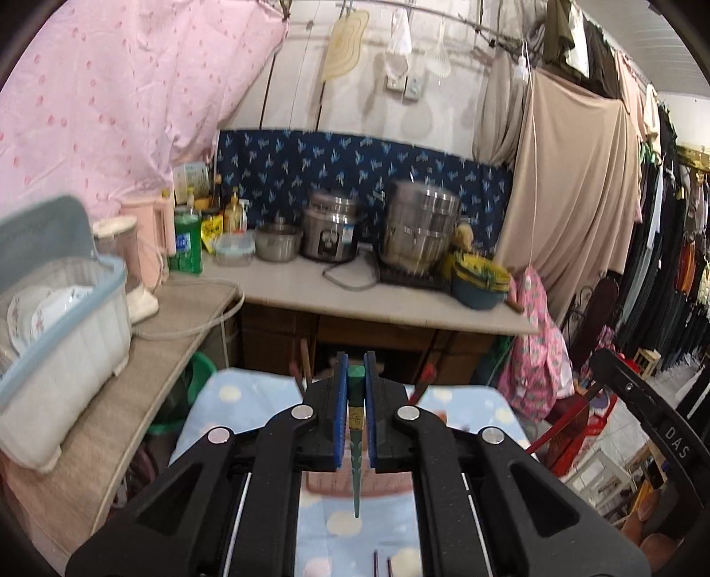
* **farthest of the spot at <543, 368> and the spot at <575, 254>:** The spot at <575, 254>
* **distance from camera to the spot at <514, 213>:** 109.5 centimetres
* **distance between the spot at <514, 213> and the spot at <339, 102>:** 98.8 centimetres
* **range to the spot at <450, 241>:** 99.0 centimetres
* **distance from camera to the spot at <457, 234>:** 105.6 centimetres
